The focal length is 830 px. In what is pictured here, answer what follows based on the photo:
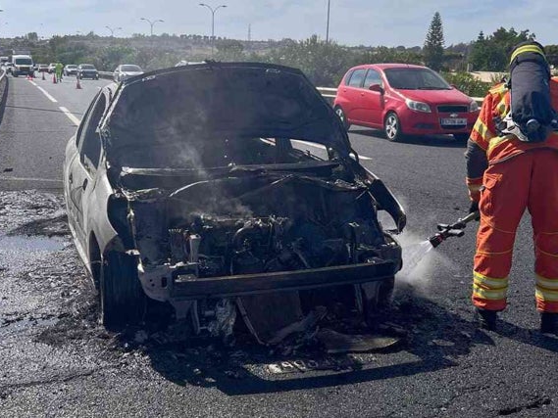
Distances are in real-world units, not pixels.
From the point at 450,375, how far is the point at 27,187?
6.93 meters

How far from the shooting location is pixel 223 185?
4973 mm

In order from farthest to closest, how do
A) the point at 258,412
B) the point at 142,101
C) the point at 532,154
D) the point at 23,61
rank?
the point at 23,61 → the point at 142,101 → the point at 532,154 → the point at 258,412

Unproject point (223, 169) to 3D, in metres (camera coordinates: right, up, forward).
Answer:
(-0.35, 0.24, 5.15)

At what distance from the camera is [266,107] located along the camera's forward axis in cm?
596

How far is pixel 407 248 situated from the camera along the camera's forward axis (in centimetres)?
627

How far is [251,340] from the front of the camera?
4570 millimetres

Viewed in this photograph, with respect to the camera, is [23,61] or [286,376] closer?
[286,376]

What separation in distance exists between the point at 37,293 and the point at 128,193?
1.22 metres

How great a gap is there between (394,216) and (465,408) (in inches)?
68.8

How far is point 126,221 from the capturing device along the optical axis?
472 cm

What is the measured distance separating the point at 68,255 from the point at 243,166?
2021 millimetres

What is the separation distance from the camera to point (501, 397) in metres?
3.85

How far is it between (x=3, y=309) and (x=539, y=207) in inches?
129

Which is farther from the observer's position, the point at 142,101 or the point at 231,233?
the point at 142,101

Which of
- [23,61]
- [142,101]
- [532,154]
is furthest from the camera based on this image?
[23,61]

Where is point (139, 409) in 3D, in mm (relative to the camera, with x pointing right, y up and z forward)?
(-625, -902, 3704)

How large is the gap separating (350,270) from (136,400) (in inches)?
54.1

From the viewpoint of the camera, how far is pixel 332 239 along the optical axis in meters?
4.86

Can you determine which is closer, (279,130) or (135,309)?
(135,309)

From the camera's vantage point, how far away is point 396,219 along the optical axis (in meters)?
5.21

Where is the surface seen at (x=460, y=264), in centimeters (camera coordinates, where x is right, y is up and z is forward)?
(140, -43, 635)

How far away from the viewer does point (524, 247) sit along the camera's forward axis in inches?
273
